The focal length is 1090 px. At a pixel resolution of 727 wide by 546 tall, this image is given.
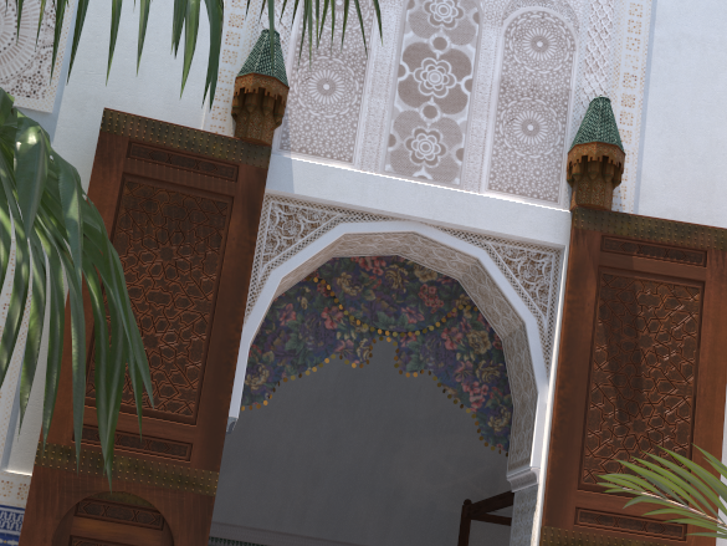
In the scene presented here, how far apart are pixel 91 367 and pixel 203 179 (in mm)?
741

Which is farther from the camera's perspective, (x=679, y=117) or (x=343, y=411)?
(x=343, y=411)

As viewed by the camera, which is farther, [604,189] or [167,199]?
[604,189]

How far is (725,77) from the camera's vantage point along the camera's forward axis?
4.29 meters

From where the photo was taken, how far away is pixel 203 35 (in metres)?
3.94

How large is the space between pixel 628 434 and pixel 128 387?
5.47ft

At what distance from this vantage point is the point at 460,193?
154 inches

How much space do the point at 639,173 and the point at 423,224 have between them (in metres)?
0.84

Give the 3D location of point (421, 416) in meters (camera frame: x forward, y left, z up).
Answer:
(6.54, -0.35, -0.86)

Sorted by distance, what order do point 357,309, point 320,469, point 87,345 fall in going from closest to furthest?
point 87,345
point 357,309
point 320,469

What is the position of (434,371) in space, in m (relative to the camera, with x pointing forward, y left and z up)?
(4.01, -0.26, -0.36)

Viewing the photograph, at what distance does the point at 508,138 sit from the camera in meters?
4.03

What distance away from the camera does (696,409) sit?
3731 millimetres

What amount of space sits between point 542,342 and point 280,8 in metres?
1.51

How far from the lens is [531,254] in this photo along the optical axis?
393 centimetres

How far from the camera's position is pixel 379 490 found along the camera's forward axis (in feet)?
20.8

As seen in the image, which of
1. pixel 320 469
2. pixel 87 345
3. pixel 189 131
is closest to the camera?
pixel 87 345

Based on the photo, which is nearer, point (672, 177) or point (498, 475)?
point (672, 177)

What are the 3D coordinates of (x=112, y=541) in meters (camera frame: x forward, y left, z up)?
(3.27, 0.78, -0.83)

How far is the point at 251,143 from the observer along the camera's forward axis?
12.3ft

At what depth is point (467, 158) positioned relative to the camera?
398 centimetres

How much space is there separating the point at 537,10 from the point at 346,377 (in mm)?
2887

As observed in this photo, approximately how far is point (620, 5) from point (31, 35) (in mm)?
2155
